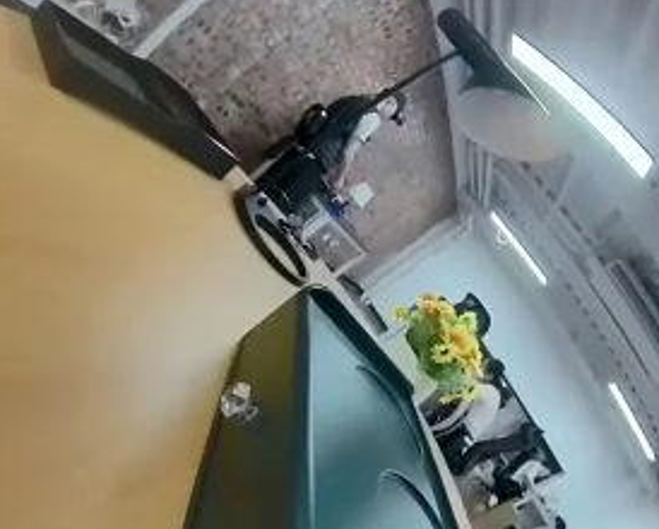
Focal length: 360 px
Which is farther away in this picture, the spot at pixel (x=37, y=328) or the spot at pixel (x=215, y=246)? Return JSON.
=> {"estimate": "spot at pixel (x=215, y=246)"}
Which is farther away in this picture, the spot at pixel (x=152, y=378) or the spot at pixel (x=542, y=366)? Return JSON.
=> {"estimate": "spot at pixel (x=542, y=366)"}
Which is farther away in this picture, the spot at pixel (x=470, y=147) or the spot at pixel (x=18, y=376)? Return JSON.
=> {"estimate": "spot at pixel (x=470, y=147)"}
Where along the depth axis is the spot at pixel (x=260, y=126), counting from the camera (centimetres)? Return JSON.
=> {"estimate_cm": 293.1}
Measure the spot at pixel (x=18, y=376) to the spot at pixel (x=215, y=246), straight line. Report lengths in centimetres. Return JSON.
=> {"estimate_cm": 28.3}
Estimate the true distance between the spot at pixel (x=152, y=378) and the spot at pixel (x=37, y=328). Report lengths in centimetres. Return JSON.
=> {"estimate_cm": 6.6}
